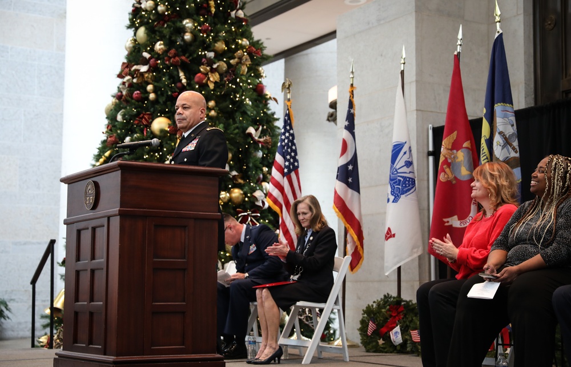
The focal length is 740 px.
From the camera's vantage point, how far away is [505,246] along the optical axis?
3754 millimetres

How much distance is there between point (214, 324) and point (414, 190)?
2945 millimetres

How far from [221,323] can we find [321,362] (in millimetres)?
841

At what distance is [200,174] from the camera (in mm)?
3506

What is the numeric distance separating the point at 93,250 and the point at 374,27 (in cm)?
433

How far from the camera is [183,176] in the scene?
3.46 m

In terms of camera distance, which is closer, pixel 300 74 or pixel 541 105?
pixel 541 105

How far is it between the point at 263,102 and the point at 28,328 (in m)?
4.88

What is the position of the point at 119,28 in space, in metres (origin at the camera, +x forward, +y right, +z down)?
(7.64, -1.71, -1.59)

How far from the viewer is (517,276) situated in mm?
3488

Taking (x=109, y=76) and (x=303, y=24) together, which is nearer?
(x=109, y=76)

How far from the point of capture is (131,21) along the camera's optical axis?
7090 millimetres

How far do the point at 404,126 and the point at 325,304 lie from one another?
5.59 ft

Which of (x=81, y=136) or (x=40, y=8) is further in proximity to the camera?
(x=40, y=8)

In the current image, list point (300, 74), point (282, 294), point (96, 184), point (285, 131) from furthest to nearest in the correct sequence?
point (300, 74) > point (285, 131) > point (282, 294) > point (96, 184)

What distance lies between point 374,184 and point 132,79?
95.9 inches

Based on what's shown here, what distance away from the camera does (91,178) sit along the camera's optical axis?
3.59 meters

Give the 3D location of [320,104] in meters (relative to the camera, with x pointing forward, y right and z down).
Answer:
(13.27, 0.63, -1.40)

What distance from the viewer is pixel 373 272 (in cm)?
671

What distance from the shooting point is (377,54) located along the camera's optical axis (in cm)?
698

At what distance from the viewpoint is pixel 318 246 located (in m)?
5.25

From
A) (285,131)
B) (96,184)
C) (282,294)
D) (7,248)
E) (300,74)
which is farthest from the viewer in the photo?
(300,74)

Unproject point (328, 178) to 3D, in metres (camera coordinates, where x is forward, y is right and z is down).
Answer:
(13.10, 0.75, -0.10)
